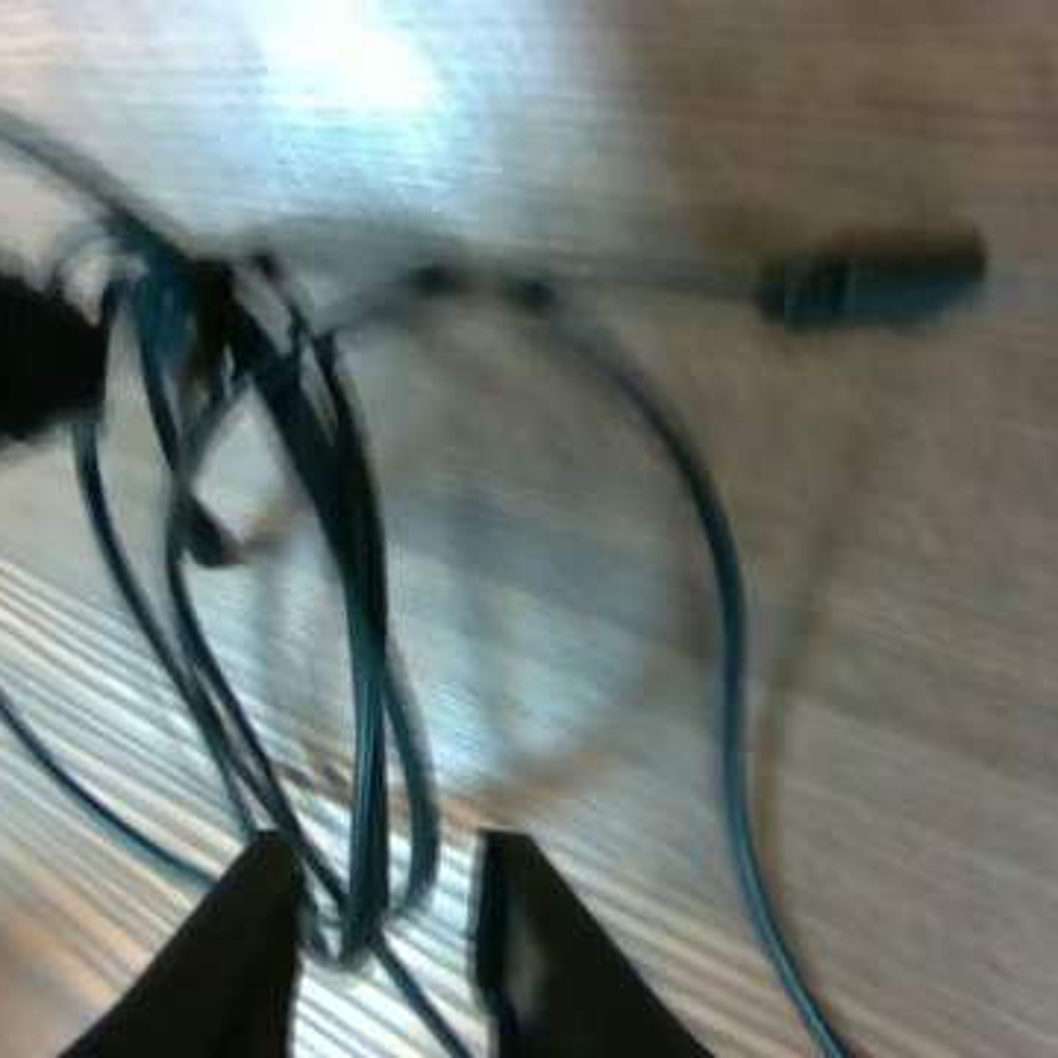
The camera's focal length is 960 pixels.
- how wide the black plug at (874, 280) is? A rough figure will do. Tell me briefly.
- Somewhere near 12mm.
